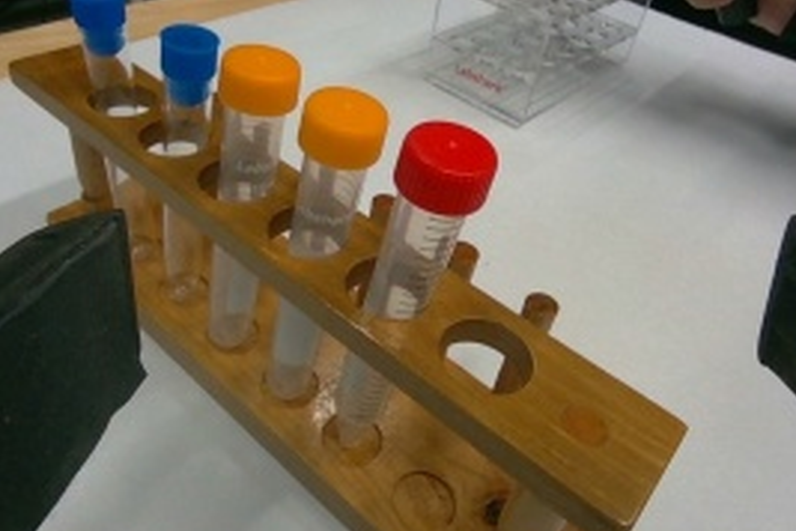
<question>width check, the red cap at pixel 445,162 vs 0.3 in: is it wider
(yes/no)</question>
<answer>yes</answer>
